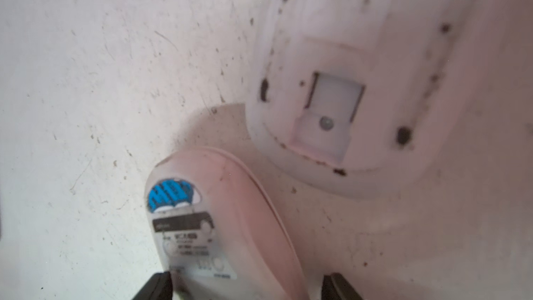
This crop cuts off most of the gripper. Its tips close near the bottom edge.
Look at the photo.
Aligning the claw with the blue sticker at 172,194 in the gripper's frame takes 0.029 m to the left and 0.037 m up.
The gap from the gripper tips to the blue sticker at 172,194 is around 0.048 m.
